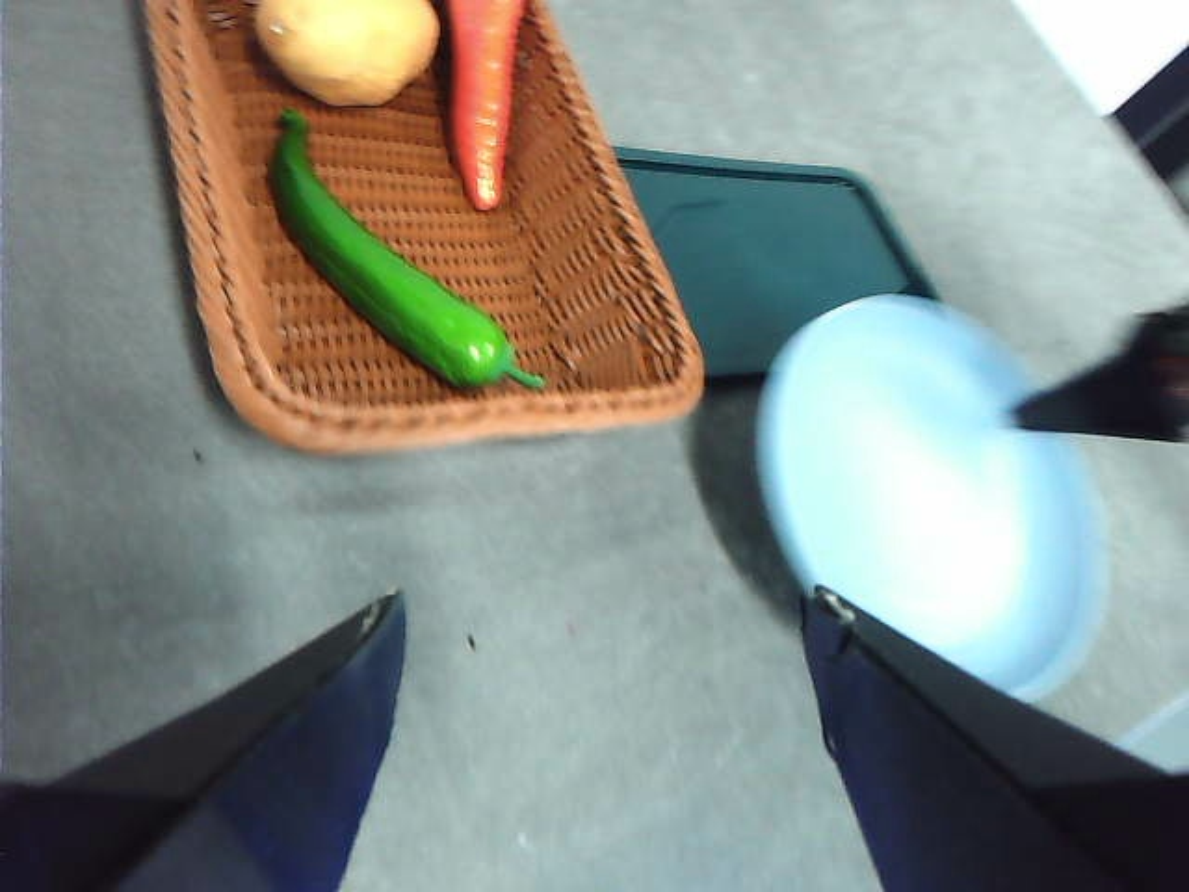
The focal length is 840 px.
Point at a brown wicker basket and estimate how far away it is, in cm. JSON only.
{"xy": [614, 307], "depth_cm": 38.8}
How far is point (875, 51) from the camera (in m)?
0.753
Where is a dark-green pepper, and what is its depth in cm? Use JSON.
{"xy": [381, 285], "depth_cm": 34.1}
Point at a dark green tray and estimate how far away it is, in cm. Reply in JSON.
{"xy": [762, 253], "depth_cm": 52.7}
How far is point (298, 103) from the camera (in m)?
0.403
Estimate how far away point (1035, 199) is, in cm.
75.1
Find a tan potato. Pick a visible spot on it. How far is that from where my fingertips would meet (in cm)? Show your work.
Where the fingertips would meet: pixel (607, 617), depth ≈ 13.3 cm
Tan potato: pixel (346, 45), depth ≈ 37.0 cm
Forward = object depth - fingertip depth = 37.0 - 13.3 = 23.7 cm
Right of the fingertips ≈ -11.4 cm
Down from the fingertips ≈ -20.2 cm
Total distance = √(forward² + right² + down²) = √(23.7² + (-11.4)² + (-20.2)²) = 33.2 cm
